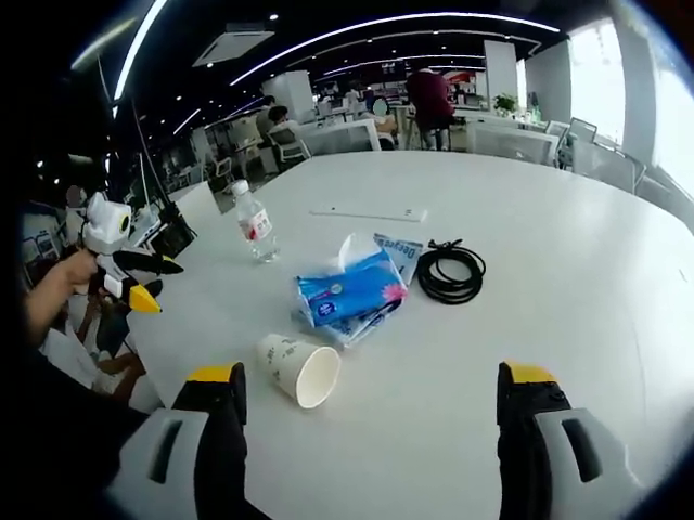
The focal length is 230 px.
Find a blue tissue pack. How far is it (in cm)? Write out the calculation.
Position in the image: (370, 284)
Opposite edges: (303, 304), (398, 273)
Apparent size = sqrt((398 - 303)^2 + (304 - 273)^2) = 100 px
Physical size: about 13.7 cm
Depth = focal length * physical size / apparent size = 230 * 13.7 / 100 = 31.5 cm
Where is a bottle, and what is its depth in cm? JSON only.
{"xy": [256, 228], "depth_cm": 41.3}
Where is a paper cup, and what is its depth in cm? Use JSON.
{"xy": [305, 368], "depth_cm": 21.3}
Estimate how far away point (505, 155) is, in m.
0.820
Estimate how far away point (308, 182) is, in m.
0.841
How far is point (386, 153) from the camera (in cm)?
100.1
